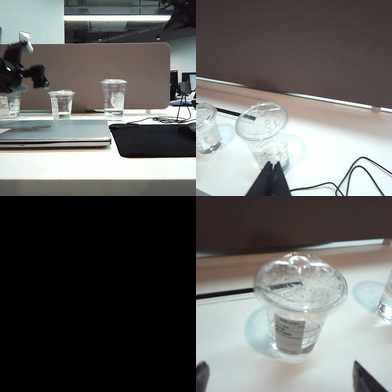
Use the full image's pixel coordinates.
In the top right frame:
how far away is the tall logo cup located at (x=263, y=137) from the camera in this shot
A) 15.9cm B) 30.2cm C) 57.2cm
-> B
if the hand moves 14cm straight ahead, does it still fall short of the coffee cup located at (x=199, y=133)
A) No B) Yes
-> B
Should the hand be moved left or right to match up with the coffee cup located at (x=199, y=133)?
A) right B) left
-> B
